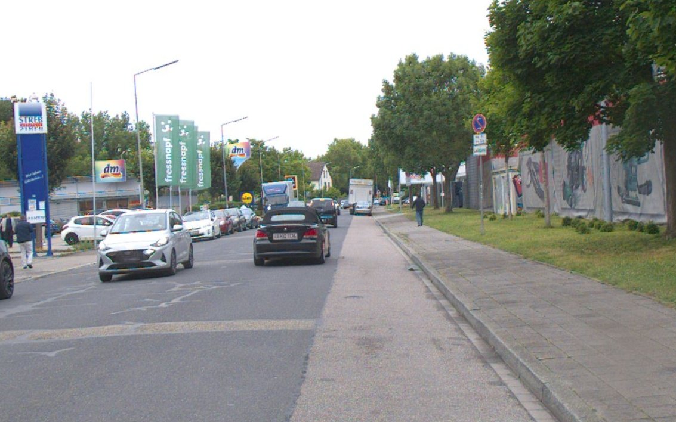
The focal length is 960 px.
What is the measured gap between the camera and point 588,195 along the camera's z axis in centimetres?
3689

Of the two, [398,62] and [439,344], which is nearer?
[439,344]

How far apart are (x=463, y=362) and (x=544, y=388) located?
1.67 m

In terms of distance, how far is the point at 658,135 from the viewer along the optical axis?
18829mm

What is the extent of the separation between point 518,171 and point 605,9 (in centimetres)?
3366

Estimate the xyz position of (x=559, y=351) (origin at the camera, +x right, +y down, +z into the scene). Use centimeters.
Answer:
(200, 121, 871)

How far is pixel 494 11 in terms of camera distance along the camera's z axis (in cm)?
2035

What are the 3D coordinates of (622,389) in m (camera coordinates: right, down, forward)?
(2.05, 1.23, 6.92)

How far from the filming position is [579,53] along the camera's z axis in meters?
18.4

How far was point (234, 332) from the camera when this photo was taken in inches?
444

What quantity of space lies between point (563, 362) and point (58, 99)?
3971cm

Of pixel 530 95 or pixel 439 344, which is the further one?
pixel 530 95

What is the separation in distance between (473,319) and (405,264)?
11.3 meters

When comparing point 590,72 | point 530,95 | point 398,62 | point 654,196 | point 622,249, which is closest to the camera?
point 622,249

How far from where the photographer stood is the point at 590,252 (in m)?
19.3

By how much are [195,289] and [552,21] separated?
8.46m

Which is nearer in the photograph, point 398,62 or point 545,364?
point 545,364

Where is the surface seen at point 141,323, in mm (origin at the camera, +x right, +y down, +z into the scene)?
(-2564, 1406, 12660)

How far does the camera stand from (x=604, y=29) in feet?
60.4

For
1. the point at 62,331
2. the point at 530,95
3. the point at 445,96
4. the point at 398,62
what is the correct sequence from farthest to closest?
the point at 398,62 → the point at 445,96 → the point at 530,95 → the point at 62,331

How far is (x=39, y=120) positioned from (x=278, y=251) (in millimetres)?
20759

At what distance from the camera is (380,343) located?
10.3 m

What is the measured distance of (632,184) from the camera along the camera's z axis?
3075 centimetres
